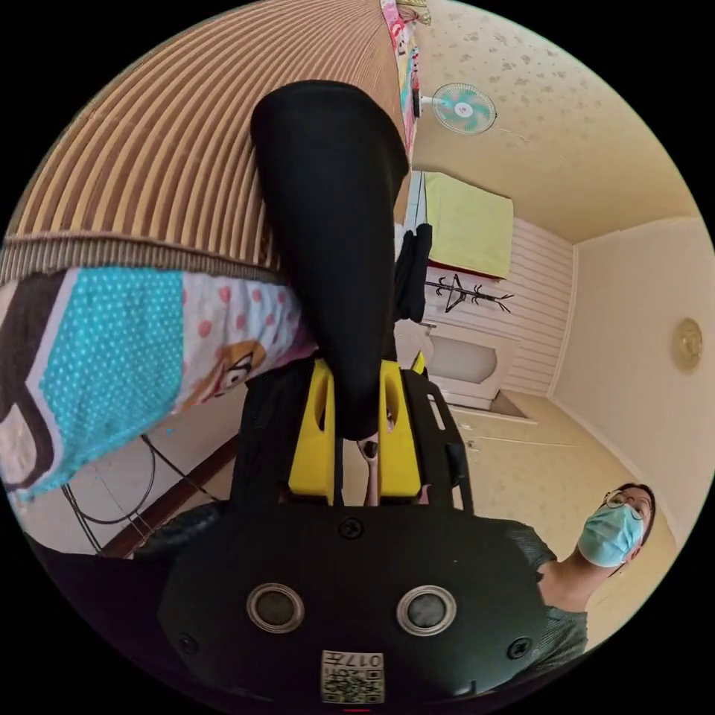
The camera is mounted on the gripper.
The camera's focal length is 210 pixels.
[request] Find the distance between the surface at x=482, y=246 and the camera.
[reply] ~1.88 metres.
[request] Is it the surface at x=489, y=244 or the surface at x=488, y=312 that's closer to the camera?
[reply] The surface at x=489, y=244.
[request] Which one's nearer, the surface at x=444, y=322 or the surface at x=410, y=278?
[reply] The surface at x=410, y=278.
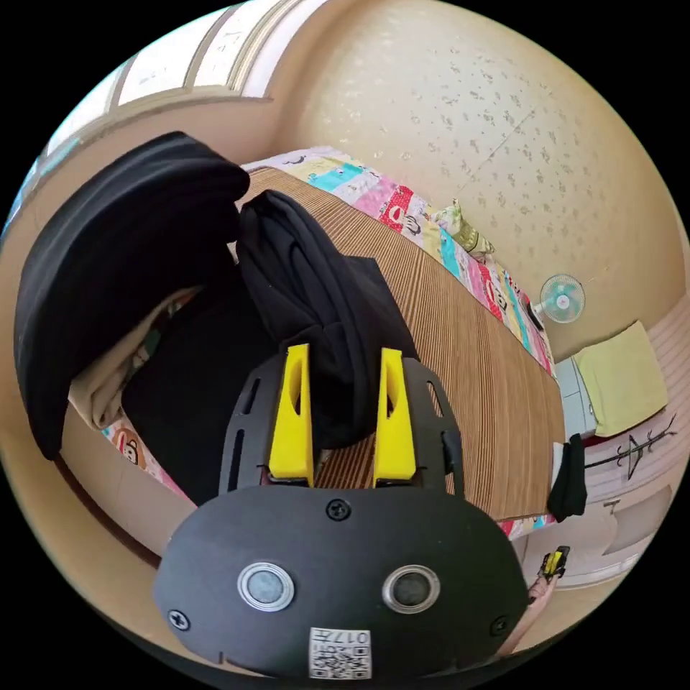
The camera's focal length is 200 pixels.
[request] Find the distance between the surface at x=484, y=241 and the camera.
[reply] ~1.14 metres.
[request] Is it the surface at x=401, y=223 or the surface at x=463, y=379 that's closer to the camera?
[reply] The surface at x=463, y=379.
[request] Which one's nearer, the surface at x=447, y=387 or the surface at x=492, y=392?
[reply] The surface at x=447, y=387.
